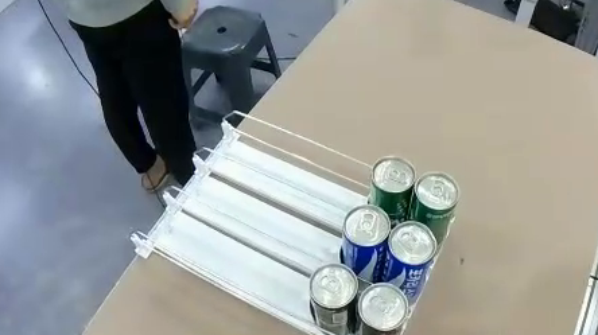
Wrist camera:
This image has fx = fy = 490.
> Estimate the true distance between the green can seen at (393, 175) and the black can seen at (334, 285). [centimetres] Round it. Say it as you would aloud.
fifteen centimetres
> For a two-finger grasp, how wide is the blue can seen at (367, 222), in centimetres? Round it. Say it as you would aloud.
five centimetres
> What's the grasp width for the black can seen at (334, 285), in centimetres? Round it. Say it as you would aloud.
five centimetres
